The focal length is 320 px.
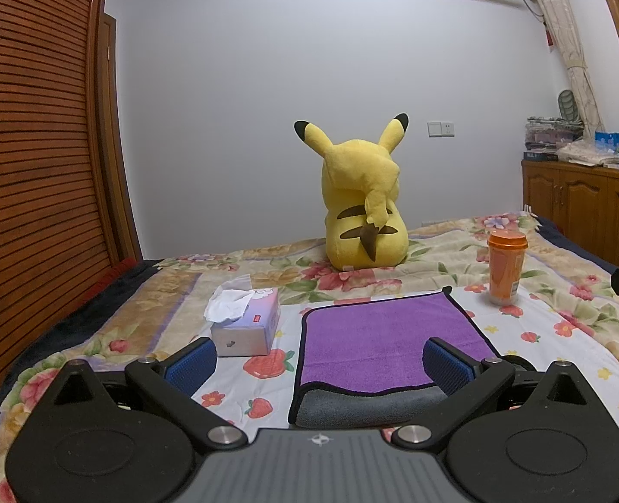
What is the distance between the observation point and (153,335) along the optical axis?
0.594m

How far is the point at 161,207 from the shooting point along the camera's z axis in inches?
73.39

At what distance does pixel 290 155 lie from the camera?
178.0 cm

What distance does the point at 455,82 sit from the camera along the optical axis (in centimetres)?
162.2

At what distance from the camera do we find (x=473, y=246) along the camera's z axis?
0.923 m

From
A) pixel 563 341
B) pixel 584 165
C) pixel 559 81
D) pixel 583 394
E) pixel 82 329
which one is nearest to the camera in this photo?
pixel 583 394

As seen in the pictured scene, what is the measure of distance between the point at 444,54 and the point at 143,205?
6.927 feet

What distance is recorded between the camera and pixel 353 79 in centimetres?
165.3

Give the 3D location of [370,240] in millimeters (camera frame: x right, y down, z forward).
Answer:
(155, -28, 814)

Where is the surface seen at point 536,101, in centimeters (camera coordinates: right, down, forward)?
(151.3, -104.4, 159.1)

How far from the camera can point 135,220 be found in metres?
1.887

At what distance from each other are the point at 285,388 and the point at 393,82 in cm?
178.8

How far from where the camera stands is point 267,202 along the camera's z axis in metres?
1.854

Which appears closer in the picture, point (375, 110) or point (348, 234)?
point (348, 234)

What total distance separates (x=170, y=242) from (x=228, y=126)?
80.9 cm

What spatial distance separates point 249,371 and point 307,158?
59.48 inches

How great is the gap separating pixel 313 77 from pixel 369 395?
5.746 feet

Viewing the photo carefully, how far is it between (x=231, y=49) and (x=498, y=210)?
1946 mm

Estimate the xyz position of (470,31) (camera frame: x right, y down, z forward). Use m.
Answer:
(1.010, -1.439, 1.512)

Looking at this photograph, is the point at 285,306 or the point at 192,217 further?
the point at 192,217

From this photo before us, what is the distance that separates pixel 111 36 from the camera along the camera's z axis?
4.743 ft

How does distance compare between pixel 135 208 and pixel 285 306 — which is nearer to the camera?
pixel 285 306

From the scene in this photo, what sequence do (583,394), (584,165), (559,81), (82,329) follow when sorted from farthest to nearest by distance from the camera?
(559,81), (584,165), (82,329), (583,394)
